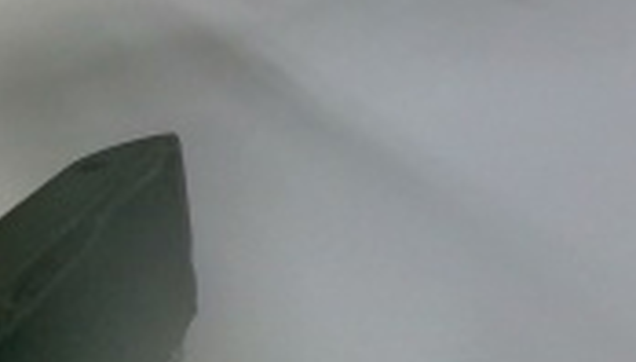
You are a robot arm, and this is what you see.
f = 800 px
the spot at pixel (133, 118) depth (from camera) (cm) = 34.3
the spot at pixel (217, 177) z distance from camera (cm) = 29.5
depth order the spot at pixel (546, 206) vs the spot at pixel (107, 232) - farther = spot at pixel (546, 206)
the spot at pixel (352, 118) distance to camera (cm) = 30.6
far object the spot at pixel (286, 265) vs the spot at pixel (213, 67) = spot at pixel (213, 67)
